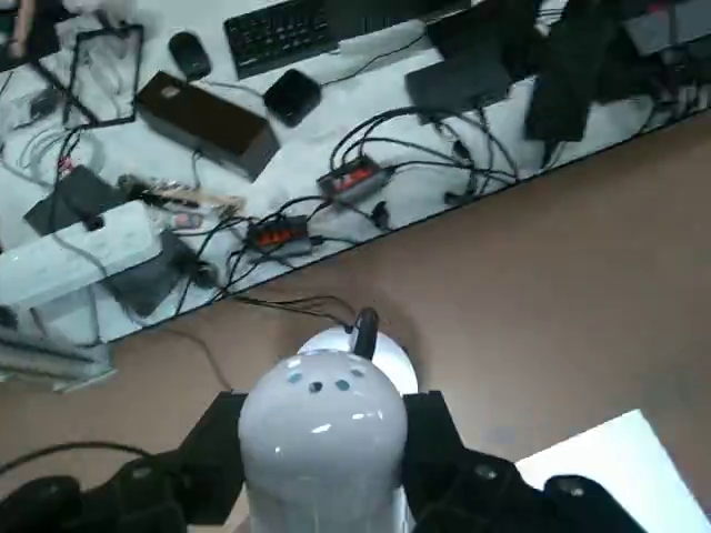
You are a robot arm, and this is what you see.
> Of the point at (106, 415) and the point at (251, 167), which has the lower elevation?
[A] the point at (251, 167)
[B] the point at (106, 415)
B
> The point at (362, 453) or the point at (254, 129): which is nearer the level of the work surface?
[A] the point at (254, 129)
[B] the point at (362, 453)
A
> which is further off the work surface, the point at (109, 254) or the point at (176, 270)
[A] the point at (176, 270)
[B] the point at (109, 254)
B
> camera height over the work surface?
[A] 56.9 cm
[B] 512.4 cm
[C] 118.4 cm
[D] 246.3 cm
A
